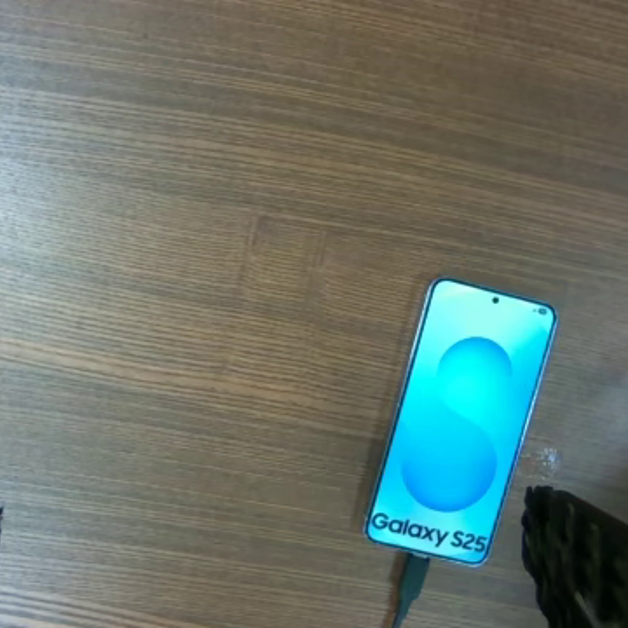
How far is the phone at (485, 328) from the end of the gripper fingers?
a: 16.4 cm b: 33.1 cm c: 11.5 cm d: 23.3 cm

d

